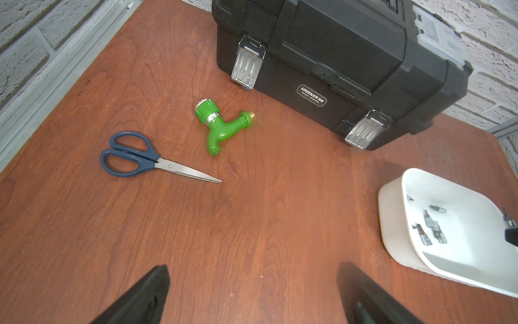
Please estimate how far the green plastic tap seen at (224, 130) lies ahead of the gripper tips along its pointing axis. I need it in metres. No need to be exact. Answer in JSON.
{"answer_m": 0.23}
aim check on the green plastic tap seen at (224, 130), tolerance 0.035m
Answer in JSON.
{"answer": false}
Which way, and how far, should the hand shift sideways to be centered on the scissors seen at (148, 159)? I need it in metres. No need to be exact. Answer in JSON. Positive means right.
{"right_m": -0.16}
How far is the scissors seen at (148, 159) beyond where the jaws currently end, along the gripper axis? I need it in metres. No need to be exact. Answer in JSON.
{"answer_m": 0.18}
